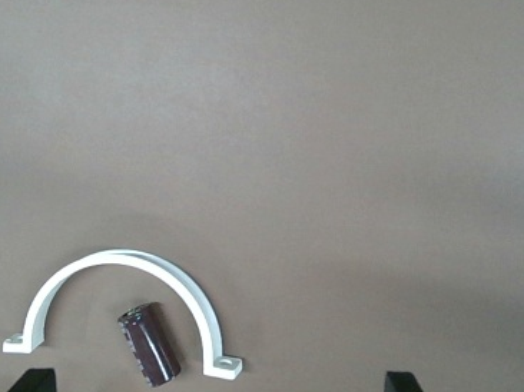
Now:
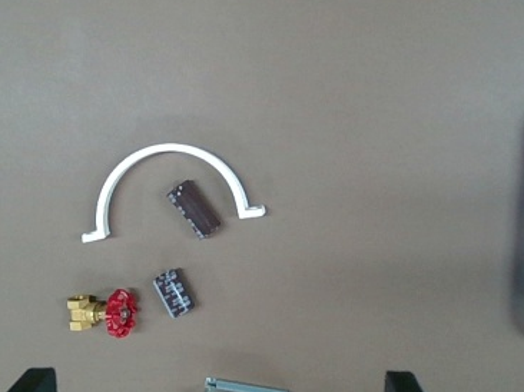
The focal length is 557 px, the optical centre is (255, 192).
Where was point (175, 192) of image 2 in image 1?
[130, 319]
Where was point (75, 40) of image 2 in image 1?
[45, 91]
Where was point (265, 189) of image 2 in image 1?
[249, 338]
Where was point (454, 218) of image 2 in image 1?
out of view
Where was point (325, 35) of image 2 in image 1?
[374, 155]
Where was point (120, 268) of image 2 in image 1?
hidden
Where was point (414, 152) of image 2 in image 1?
[461, 339]
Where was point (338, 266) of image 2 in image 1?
out of view
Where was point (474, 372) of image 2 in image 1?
out of view
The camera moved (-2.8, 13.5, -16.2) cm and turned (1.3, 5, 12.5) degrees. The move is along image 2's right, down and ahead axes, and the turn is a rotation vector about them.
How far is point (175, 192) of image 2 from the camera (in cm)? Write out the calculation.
Same point in image 1: (130, 319)
Lens distortion: small
Without the rotation = (130, 319) rotated by (-1.3, -5, -12.5) degrees = (110, 365)
Disparity in y = 365 − 192 = 173 px
Pixels from centre = 365 − 192 = 173 px
Depth = (focal length × move down − pixels from centre × move ahead) ÷ disparity = (557 × 13.5 − 173 × (-16.2)) ÷ 173 = (7519.5 − (-2802.6)) ÷ 173 = 10322.1 ÷ 173 = 59.7 cm
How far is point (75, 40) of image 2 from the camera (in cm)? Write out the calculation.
Same point in image 1: (45, 91)
Lens distortion: small
Without the rotation = (45, 91) rotated by (-1.3, -5, -12.5) degrees = (-28, 155)
Disparity in y = 155 − 40 = 115 px
Pixels from centre = 155 − 192 = -37 px
Depth = (focal length × move down − pixels from centre × move ahead) ÷ disparity = (557 × 13.5 − (-37) × (-16.2)) ÷ 115 = (7519.5 − 599.4) ÷ 115 = 6920.1 ÷ 115 = 60.2 cm
